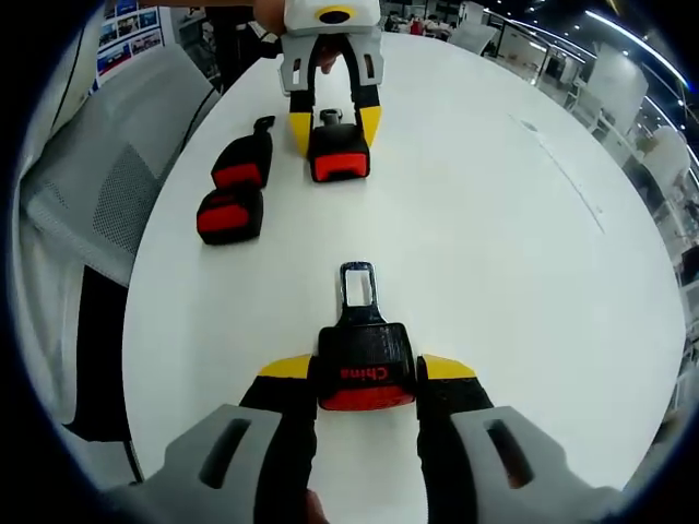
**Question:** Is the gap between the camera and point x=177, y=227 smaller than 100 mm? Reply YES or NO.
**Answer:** NO

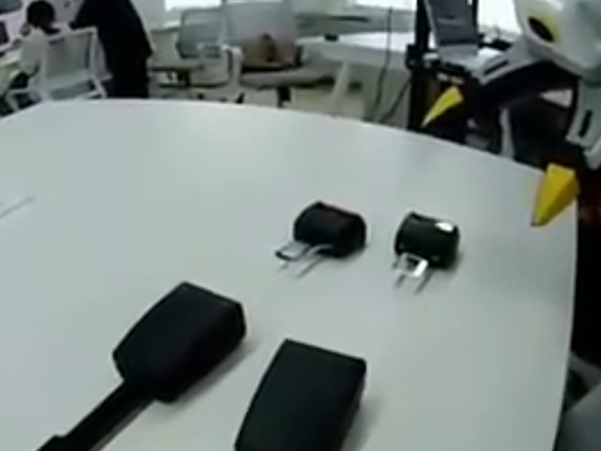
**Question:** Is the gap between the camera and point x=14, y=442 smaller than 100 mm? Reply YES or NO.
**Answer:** NO

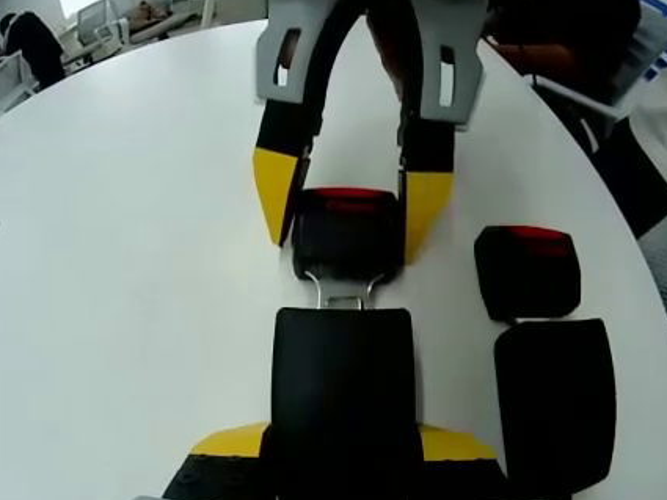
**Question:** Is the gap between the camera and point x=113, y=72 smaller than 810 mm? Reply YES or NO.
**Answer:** YES

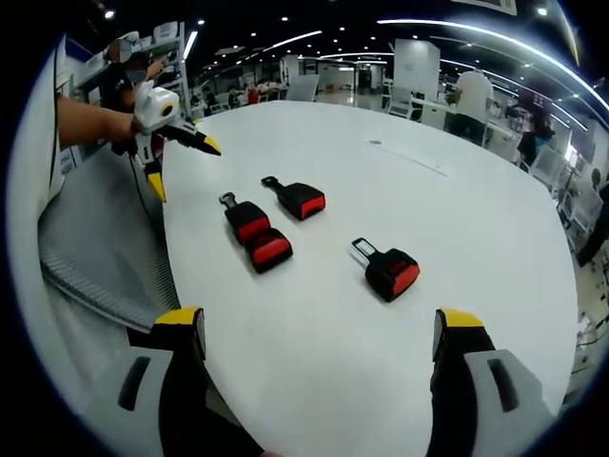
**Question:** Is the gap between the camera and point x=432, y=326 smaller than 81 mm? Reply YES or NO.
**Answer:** NO

